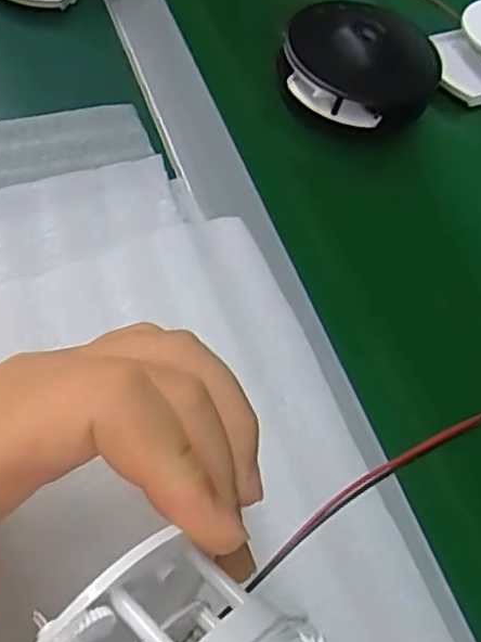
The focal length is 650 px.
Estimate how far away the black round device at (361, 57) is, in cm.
40.6
